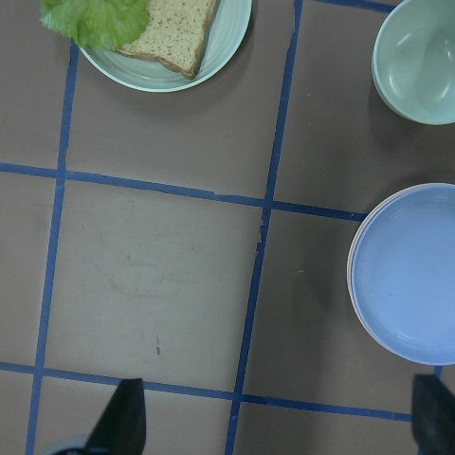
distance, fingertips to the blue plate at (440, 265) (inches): 17
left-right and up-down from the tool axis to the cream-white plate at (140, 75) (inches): 5 to the left, then 8 up
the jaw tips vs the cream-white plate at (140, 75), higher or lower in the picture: lower
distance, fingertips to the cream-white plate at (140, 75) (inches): 17
